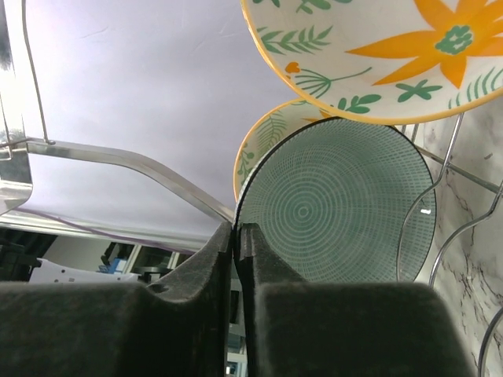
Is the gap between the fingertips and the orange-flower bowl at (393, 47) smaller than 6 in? yes
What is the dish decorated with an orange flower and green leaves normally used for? Holding or serving food
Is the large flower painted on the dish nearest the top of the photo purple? No, the large flower painted on that dish is orange.
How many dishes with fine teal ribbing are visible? There is one dish with fine teal ribbing.
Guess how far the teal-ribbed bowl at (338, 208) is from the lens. That's 6.8 in.
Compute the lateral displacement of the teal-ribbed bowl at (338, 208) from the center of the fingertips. Something like 2.2 in right.
